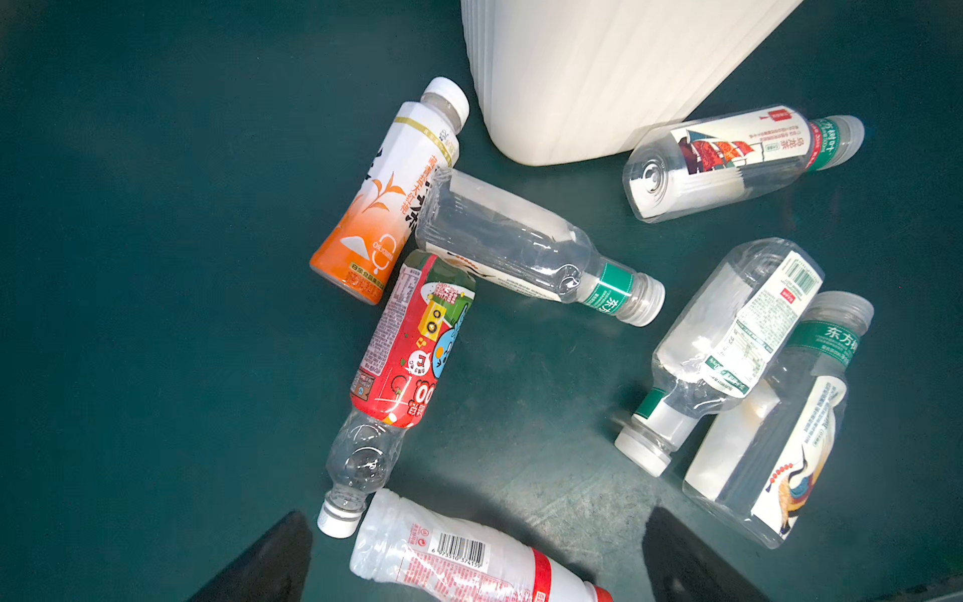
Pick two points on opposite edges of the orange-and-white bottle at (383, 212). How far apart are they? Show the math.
Actual size ~ 18.3 cm
Edges: (340, 286), (459, 87)
Size in the image = sqrt((459 - 340)**2 + (286 - 87)**2) = 232 px
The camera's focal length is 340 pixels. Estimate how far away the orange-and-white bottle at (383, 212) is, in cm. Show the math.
Distance from the camera = focal length * actual size / size in the image = 340 * 18.3 / 232 = 26.8 cm
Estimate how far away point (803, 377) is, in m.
0.26
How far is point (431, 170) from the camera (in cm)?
27.4
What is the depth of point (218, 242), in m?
0.31
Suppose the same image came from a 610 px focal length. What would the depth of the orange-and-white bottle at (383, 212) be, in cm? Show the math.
Distance from the camera = focal length * actual size / size in the image = 610 * 18.3 / 232 = 48.1 cm
